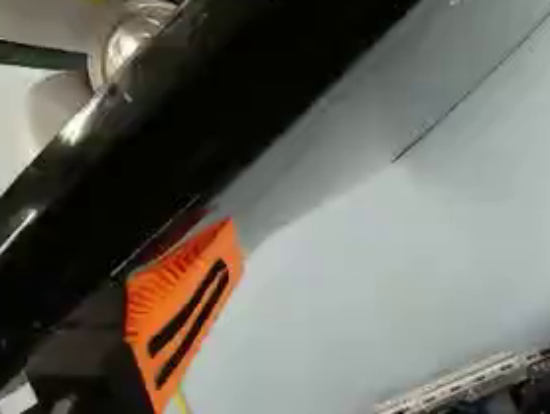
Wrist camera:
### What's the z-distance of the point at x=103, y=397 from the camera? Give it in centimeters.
The camera is 13.6cm from the point at x=103, y=397.

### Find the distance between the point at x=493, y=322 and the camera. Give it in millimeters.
Roughly 879mm.

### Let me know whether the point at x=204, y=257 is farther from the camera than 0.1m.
yes

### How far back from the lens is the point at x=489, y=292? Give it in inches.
Somewhere near 34.4in.

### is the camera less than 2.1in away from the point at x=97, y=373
no

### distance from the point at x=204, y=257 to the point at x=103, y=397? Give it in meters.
I'd say 0.050m.

